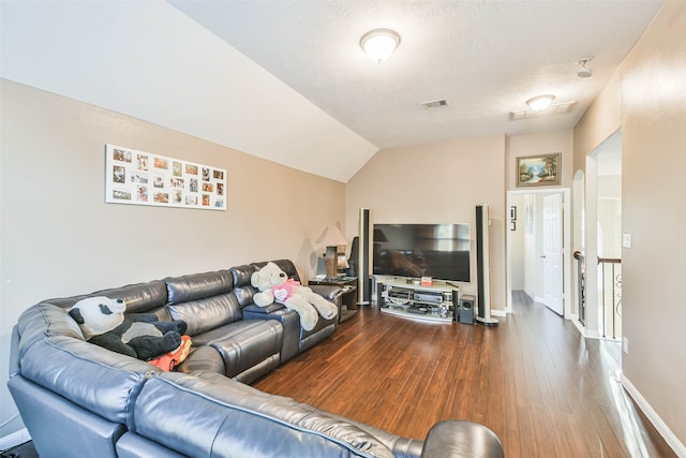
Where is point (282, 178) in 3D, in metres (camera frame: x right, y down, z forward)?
(-0.90, -0.75, 4.53)

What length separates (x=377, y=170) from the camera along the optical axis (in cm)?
587

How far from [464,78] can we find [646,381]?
295cm

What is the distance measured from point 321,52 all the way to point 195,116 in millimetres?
1407

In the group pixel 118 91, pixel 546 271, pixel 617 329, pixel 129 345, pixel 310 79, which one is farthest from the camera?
pixel 546 271

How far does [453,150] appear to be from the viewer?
205 inches

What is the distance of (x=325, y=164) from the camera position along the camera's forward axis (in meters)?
5.20

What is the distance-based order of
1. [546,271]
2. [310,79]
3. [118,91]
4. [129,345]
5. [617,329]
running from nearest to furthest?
[129,345]
[118,91]
[310,79]
[617,329]
[546,271]

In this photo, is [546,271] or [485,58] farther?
[546,271]

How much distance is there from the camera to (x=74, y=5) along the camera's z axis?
1865mm

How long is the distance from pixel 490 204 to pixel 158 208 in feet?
15.1

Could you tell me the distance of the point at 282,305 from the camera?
3359mm

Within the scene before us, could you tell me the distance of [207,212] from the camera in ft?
11.2

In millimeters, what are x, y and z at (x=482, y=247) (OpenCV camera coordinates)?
(2094, 273, 4566)

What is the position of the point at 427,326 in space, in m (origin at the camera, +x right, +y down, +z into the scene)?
(1.21, 1.40, 4.38)

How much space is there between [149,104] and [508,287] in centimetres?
534

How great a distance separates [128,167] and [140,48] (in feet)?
3.16

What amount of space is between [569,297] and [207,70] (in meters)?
5.59

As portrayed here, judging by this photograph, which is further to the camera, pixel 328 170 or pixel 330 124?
pixel 328 170

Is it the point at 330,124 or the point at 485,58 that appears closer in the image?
the point at 485,58

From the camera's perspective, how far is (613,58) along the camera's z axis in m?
2.71

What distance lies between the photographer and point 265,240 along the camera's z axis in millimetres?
4223

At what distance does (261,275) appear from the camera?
353cm
